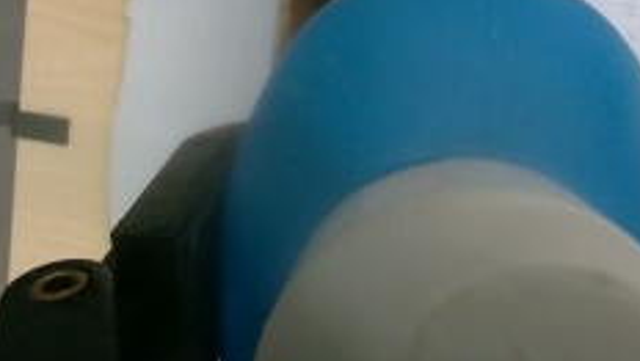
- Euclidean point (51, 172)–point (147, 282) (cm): 44.3
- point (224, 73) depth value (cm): 43.5
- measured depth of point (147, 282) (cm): 7.7
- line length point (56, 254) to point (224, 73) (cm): 20.4
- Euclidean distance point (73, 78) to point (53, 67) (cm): 1.7
